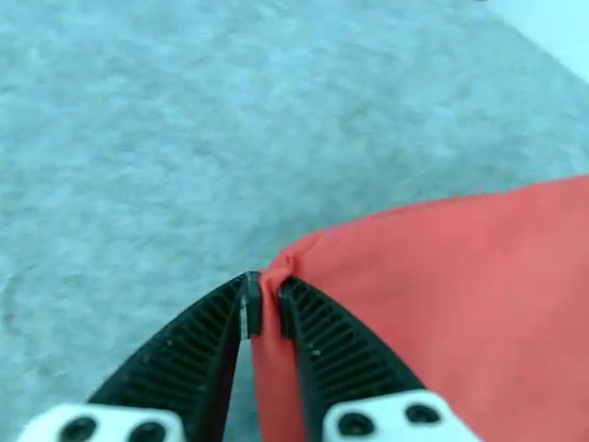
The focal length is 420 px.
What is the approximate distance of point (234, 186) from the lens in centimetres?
21.2

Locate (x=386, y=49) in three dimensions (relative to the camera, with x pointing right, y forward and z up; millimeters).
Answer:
(60, 249, 98)

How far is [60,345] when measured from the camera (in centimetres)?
18.1

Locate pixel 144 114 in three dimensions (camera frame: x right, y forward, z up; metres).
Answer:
(-0.066, 0.198, 0.048)

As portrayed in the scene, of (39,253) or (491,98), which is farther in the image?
(491,98)

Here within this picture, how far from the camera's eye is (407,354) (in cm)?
14.9

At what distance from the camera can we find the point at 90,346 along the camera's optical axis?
185 mm

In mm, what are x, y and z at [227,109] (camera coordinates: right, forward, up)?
(-29, 213, 54)

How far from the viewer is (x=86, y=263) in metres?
0.19

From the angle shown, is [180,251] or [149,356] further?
[180,251]

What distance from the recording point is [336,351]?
9.1 centimetres

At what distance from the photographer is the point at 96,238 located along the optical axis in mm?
188

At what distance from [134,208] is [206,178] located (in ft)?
0.12

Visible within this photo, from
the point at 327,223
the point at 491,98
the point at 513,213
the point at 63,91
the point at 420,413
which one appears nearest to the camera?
the point at 420,413

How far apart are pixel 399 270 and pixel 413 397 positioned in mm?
76

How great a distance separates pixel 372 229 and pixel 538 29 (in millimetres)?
245

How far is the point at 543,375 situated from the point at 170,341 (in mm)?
139

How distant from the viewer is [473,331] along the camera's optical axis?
15.3cm

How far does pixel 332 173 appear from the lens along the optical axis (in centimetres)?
23.2

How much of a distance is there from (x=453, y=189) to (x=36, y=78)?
0.762 feet

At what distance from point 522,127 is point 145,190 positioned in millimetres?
248

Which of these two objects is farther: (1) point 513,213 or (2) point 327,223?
(2) point 327,223

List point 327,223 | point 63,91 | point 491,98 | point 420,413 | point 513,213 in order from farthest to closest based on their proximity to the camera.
point 491,98, point 327,223, point 63,91, point 513,213, point 420,413
